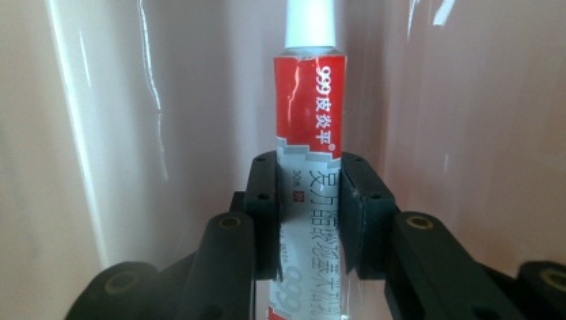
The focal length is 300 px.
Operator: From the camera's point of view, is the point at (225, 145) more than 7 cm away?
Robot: Yes
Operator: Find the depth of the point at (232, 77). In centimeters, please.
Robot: 12.8 cm
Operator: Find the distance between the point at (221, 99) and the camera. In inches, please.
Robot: 5.1 in
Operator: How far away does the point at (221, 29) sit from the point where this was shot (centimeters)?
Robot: 12.2 cm
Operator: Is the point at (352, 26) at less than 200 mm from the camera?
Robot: Yes
